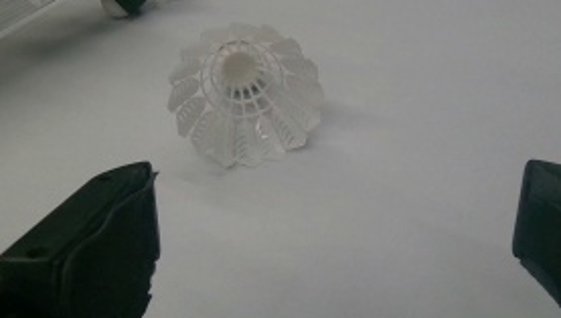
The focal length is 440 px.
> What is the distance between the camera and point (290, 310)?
14.7 cm
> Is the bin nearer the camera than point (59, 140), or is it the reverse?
No bin in view, so I can't say.
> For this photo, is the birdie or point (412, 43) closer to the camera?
The birdie
